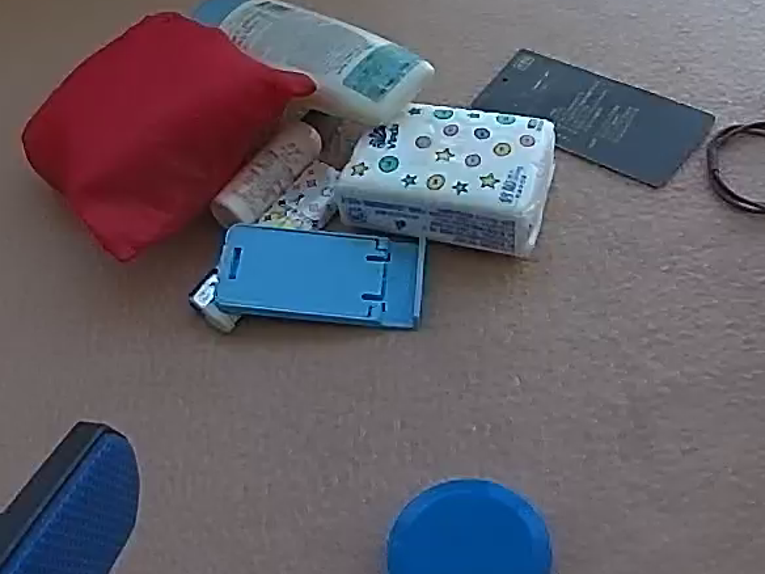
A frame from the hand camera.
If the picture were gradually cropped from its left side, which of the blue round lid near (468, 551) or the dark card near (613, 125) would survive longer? the dark card
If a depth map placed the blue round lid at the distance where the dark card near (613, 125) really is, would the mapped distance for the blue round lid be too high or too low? too high
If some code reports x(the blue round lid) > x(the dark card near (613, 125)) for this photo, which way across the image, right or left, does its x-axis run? left
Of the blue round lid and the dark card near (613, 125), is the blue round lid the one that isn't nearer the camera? no
